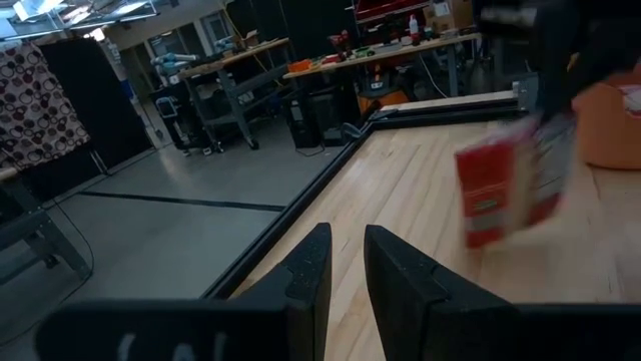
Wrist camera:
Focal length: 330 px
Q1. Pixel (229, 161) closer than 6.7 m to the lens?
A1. yes

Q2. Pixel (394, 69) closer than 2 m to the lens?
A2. no

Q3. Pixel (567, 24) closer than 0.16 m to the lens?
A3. no

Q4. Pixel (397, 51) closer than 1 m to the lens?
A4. no

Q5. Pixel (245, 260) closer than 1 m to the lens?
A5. yes

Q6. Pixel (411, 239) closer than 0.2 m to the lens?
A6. no

